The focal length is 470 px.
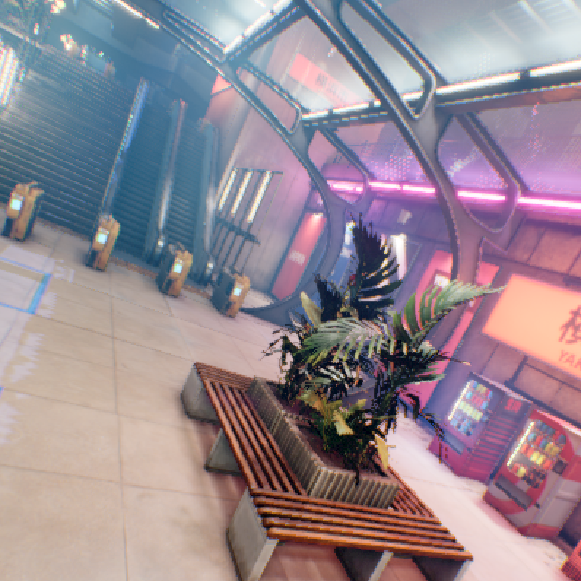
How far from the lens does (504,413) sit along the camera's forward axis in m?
9.20

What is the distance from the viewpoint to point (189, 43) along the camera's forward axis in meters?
14.5

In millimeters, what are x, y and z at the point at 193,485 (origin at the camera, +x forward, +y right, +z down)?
(5029, -1082, 2201)

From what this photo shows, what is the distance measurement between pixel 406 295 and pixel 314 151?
473 inches

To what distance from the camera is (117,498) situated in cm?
431

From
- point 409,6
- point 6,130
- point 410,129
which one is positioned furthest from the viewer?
point 409,6

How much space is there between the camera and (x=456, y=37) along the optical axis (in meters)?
24.9

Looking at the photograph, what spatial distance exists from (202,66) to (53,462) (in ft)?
183

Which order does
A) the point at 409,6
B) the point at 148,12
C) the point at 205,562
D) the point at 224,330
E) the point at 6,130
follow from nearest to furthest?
1. the point at 205,562
2. the point at 224,330
3. the point at 148,12
4. the point at 6,130
5. the point at 409,6

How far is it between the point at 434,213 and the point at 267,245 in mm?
11080

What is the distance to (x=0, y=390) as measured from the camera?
5372 mm

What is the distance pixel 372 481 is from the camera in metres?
4.95

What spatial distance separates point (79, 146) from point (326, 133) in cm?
1079

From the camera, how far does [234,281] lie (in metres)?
14.8

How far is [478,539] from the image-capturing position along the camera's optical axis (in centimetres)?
665

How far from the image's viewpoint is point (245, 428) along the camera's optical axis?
558cm

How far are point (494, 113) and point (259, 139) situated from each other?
14033mm

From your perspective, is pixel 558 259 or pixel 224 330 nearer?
pixel 558 259

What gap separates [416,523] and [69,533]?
3.57 metres

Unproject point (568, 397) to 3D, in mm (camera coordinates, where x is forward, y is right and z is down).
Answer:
(8934, 5647, 2195)

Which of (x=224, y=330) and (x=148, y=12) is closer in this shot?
(x=224, y=330)

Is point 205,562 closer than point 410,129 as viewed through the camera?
Yes

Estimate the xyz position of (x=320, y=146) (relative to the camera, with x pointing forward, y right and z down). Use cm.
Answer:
(2434, 157, -685)
